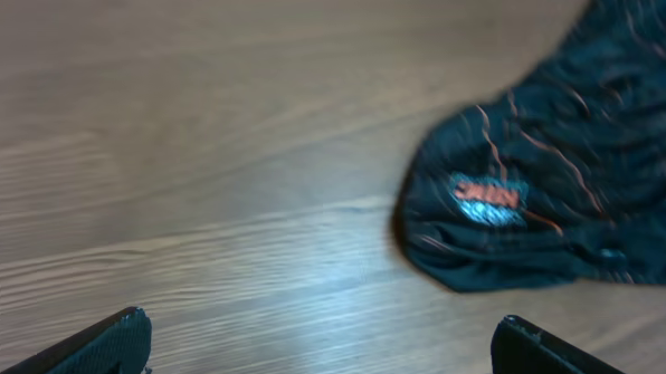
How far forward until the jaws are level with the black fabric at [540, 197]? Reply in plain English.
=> The approach depth from the fingertips to the black fabric at [540, 197] is about 0.241 m.
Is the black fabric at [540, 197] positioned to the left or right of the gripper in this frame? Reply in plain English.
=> To line up with the black fabric at [540, 197], the gripper must shift right.
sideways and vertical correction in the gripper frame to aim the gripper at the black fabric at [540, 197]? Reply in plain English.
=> The sideways and vertical offset from the gripper's axis to the black fabric at [540, 197] is 0.206 m to the right and 0.077 m down.
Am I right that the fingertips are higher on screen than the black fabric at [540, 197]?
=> No.
